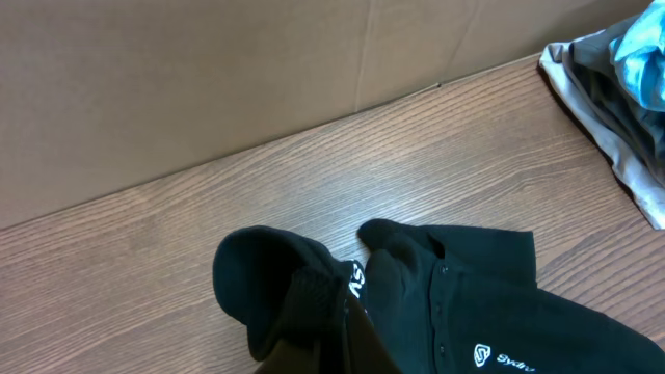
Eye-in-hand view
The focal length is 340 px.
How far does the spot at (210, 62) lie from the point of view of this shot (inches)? 11.5in
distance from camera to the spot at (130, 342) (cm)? 36.8cm
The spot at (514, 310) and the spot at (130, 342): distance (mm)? 417mm
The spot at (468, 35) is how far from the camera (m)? 0.412m
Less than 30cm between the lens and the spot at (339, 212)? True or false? false
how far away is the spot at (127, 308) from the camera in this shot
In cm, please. 37.9cm
